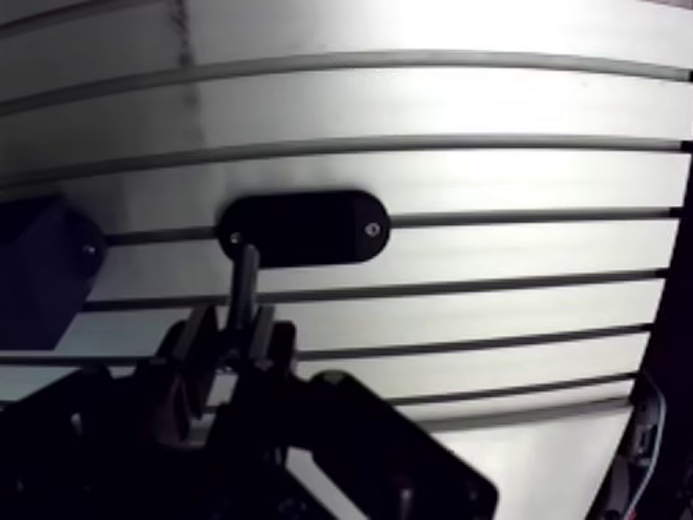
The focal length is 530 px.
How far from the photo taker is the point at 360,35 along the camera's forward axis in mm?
274

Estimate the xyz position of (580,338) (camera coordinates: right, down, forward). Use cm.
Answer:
(18.1, 5.9, 38.0)

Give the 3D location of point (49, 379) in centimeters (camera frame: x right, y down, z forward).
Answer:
(-24.4, 9.7, 37.8)

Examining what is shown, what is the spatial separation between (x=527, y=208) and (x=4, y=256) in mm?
318

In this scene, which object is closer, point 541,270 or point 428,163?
point 428,163

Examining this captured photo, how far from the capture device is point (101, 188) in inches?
12.14

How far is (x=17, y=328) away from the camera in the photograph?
27.1 centimetres

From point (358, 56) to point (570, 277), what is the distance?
21.2 cm

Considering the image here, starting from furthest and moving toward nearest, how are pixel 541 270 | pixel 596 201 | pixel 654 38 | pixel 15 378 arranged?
pixel 15 378 → pixel 541 270 → pixel 596 201 → pixel 654 38

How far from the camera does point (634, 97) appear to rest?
0.958 feet

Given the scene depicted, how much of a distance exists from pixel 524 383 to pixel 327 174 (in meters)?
0.228

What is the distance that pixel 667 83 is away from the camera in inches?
11.30

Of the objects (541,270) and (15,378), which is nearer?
(541,270)

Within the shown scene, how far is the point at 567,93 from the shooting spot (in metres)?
0.291

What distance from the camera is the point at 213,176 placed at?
30.9cm

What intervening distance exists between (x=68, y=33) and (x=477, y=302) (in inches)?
12.46

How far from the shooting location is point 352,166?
31.0 cm

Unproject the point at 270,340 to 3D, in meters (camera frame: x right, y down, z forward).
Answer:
(-0.023, 0.024, 0.157)

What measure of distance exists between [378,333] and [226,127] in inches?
6.79

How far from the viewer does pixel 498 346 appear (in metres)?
0.378

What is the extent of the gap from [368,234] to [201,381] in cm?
18.2

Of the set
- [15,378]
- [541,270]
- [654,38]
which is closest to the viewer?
[654,38]

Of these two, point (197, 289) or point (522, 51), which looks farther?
point (197, 289)
